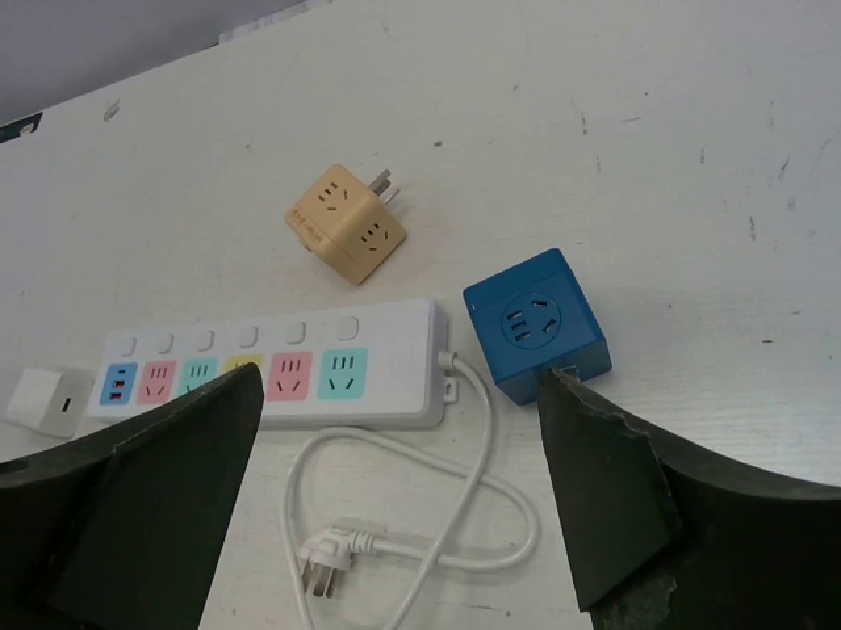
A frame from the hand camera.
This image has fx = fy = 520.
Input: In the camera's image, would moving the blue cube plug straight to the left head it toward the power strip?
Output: yes
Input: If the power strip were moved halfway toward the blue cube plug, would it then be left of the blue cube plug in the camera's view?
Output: yes
